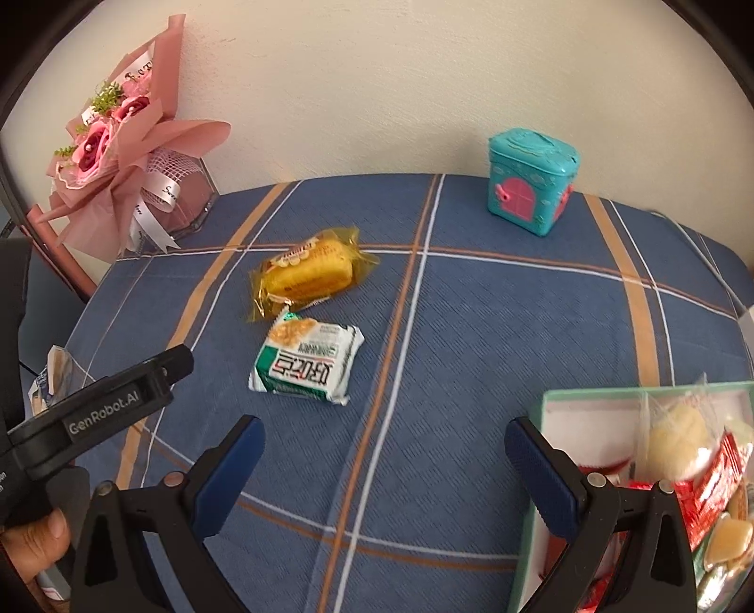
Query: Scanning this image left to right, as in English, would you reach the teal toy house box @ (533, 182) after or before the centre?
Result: after
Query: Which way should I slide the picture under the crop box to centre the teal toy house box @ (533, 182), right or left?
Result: left
